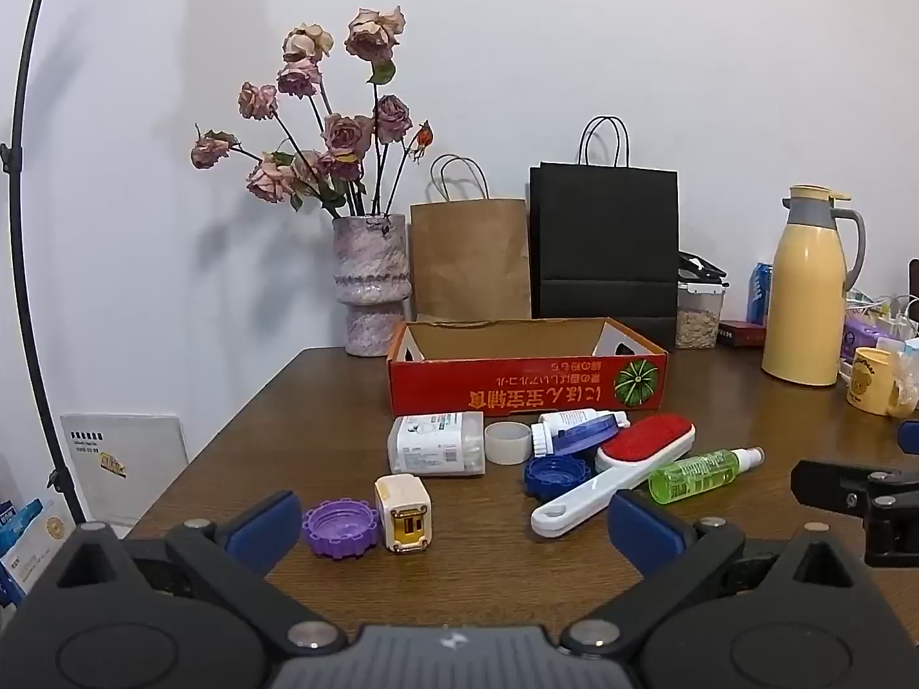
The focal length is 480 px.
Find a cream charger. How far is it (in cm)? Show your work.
Position in the image: (402, 513)
Endpoints: (380, 517), (431, 507)
Size in the image = sqrt((431 - 380)^2 + (517 - 507)^2) = 52 px
Physical size ≈ 3.5 cm
Distance = focal length * physical size / size in the image = 480 * 3.5 / 52 = 32.3 cm
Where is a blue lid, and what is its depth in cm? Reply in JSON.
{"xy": [555, 475], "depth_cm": 39.4}
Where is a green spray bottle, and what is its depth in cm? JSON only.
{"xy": [700, 474], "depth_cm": 35.4}
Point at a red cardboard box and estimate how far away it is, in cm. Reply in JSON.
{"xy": [526, 387], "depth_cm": 53.5}
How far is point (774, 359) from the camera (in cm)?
64.7
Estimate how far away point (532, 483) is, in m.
0.376
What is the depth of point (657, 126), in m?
0.796
